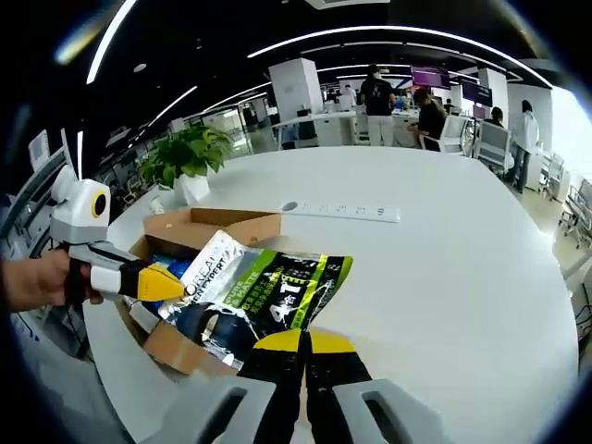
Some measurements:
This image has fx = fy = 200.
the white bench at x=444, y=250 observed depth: 0.270 m
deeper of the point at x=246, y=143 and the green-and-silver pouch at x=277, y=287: the point at x=246, y=143
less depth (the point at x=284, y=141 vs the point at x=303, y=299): the point at x=303, y=299
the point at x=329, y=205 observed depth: 0.444 m
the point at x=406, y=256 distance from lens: 0.281 m
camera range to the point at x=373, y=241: 0.324 m
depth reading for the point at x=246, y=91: 4.622 m
